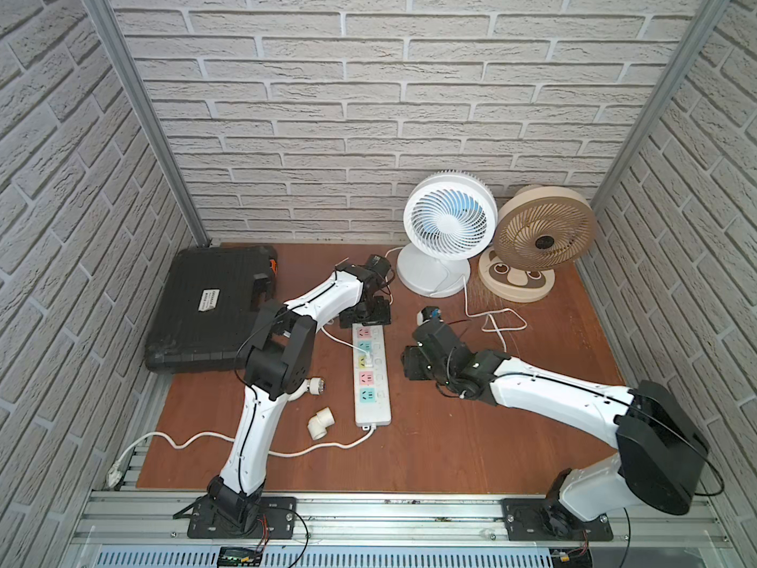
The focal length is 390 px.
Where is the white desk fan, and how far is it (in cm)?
(449, 216), 90.8 cm
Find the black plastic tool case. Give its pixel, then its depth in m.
(213, 304), 0.983 m
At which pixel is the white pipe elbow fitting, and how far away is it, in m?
(318, 425), 0.844 m
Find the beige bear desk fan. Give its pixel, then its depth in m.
(539, 232), 0.922 m
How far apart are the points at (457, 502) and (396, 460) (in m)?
0.143
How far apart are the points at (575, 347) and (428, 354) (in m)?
0.547
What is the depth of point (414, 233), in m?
0.972
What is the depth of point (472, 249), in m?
0.953
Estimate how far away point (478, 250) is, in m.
0.947
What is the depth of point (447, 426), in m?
0.877
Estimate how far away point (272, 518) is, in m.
0.750
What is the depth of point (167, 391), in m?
0.934
